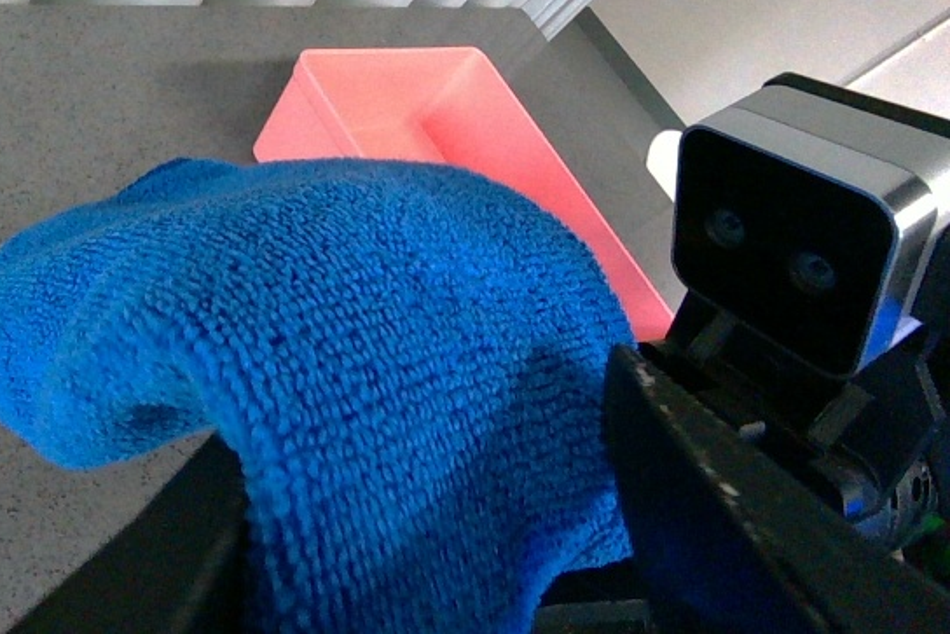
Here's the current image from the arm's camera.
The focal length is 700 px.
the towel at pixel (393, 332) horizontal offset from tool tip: left by 9 millimeters
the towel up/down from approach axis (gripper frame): up by 14 millimeters
